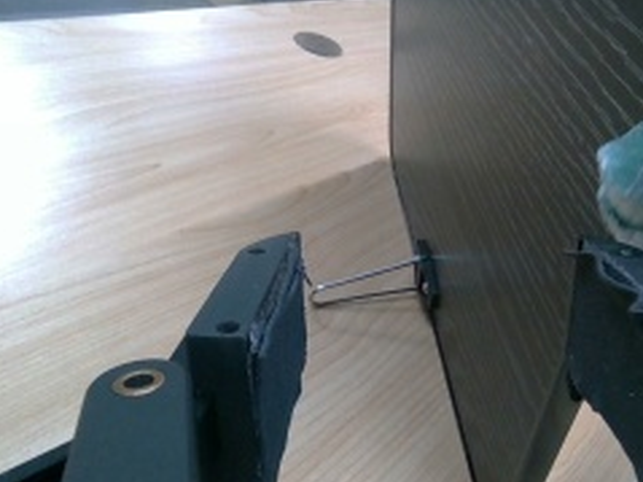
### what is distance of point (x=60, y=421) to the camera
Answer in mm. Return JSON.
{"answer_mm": 245}

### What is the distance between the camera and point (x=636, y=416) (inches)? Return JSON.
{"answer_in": 3}

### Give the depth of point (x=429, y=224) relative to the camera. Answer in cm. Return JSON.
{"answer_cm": 34}

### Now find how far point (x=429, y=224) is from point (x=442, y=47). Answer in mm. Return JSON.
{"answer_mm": 101}

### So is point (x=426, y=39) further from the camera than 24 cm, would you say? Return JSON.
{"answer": true}

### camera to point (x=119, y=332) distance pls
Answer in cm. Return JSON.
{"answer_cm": 28}

